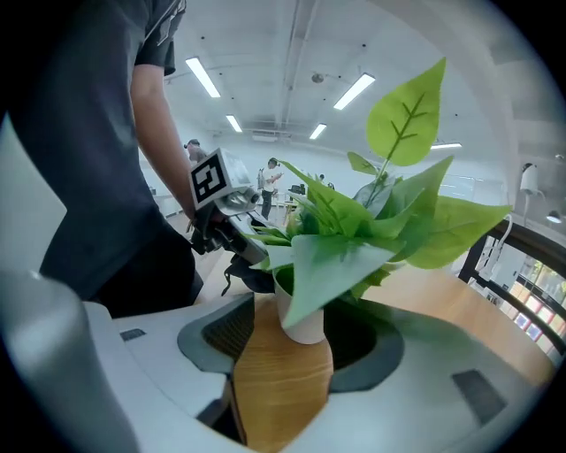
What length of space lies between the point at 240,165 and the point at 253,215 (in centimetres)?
8.8

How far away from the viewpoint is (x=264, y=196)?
2.876m

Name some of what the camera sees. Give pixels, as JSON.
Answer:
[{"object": "white pot", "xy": [302, 317]}]

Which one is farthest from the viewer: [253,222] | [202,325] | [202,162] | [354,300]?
[253,222]

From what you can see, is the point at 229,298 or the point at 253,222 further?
the point at 253,222

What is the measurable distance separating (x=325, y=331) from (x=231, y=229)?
0.164 m

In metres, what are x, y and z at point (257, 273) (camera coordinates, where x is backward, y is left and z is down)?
(-0.189, 0.043, 0.067)

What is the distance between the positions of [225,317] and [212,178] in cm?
16.3

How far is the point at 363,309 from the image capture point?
0.217ft

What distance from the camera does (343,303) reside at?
79mm

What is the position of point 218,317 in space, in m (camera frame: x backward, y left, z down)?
(-0.064, 0.039, 0.052)

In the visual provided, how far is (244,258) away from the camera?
18.5cm

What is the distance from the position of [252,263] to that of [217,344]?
0.403ft

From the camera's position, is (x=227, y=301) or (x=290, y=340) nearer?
(x=227, y=301)

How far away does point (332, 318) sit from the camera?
8.7 centimetres

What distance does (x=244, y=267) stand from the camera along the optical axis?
0.624ft

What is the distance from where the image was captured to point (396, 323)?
1.87 inches

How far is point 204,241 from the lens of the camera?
0.204 metres
